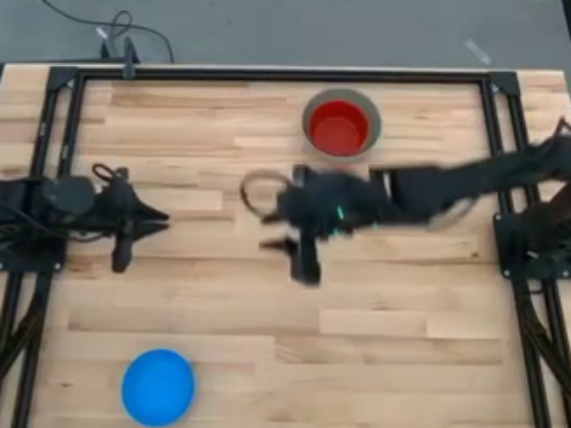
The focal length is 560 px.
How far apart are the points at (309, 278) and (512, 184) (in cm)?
29.1
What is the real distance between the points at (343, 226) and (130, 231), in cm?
35.9
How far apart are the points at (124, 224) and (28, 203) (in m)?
0.15
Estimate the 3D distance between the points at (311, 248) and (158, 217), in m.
0.32
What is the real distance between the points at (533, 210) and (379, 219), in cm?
34.7
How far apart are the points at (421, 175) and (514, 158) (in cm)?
11.2
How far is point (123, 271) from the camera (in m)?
0.90
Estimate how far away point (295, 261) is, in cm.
77.5
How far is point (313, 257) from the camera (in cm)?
78.6
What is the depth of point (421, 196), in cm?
70.8
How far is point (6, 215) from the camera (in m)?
0.83
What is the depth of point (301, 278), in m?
0.77
